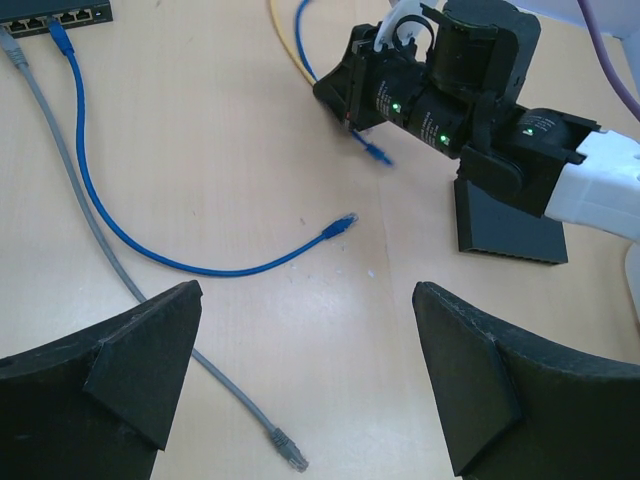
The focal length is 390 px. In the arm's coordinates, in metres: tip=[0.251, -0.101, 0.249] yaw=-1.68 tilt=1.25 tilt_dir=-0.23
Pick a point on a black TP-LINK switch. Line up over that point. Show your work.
Black TP-LINK switch: pixel (23, 17)
Spot straight below the gripper: (230, 344)
Offset right in the image ~ -0.212 m
Offset up in the image ~ 0.285 m
Image right, in the arm's axes = (cos(yaw), sin(yaw)) = (cos(-1.68), sin(-1.68)) = (-0.109, -0.994)
Image up, in the arm's axes = (-sin(yaw), cos(yaw)) = (0.994, -0.109)
Move = offset right * image right + offset up * image up = -0.212 * (-0.109, -0.994) + 0.285 * (0.994, -0.109) = (0.306, 0.180) m
New position = tip + move = (0.251, -0.101) + (0.306, 0.180) = (0.557, 0.079) m
Distance to move = sqrt(0.306**2 + 0.180**2) = 0.355 m
Already lined up (within 0.02 m)? 0.355 >= 0.02, so no
